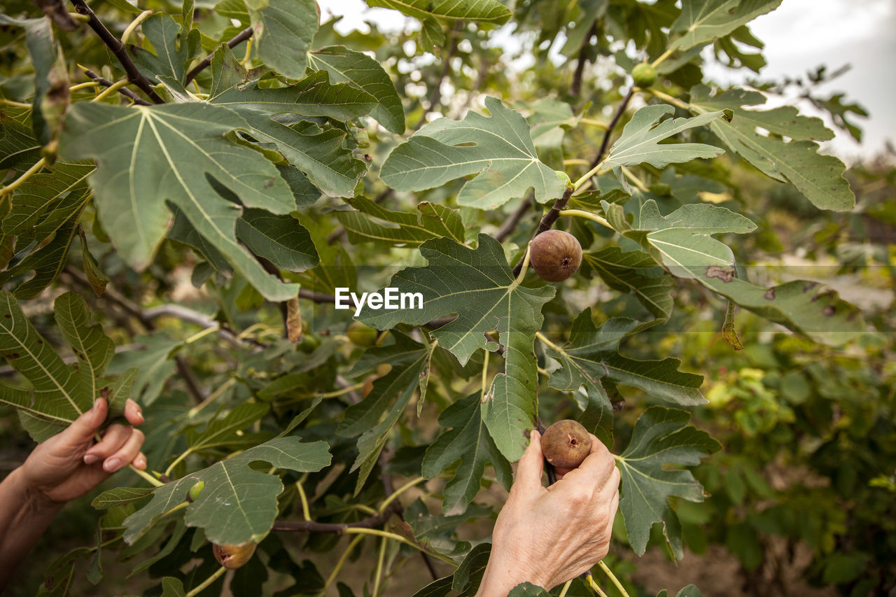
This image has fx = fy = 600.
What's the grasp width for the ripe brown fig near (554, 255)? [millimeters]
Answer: 44 millimeters.
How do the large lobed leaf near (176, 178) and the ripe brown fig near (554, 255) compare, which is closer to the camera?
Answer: The large lobed leaf.
